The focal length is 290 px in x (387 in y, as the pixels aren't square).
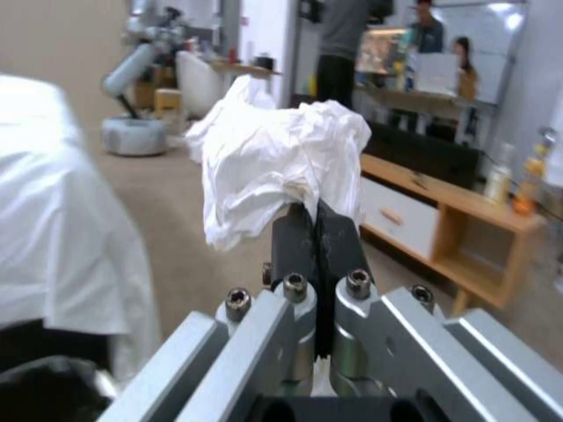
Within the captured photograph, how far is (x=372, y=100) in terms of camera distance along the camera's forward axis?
330.3 cm

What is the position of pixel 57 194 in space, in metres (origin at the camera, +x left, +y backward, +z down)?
(0.380, -0.475, -0.017)

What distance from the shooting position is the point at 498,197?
1233 millimetres

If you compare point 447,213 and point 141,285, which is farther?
point 447,213

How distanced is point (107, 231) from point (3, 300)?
164 millimetres

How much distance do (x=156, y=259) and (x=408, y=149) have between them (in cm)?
143.6

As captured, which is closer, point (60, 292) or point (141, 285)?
point (60, 292)

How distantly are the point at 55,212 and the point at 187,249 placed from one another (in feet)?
3.224

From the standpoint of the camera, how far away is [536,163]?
1.140 m

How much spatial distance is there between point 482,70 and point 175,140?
3852 millimetres

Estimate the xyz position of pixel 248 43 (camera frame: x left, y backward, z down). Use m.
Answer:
(0.514, -4.221, -1.839)

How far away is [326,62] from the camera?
2.508 m

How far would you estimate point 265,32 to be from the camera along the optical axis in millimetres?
3989

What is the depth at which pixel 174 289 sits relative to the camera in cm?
116.5

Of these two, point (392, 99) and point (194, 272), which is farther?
point (392, 99)

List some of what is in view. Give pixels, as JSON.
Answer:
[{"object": "crumpled white tissue", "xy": [275, 159]}]

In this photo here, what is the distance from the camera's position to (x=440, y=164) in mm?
1518

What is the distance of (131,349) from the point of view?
0.594 m
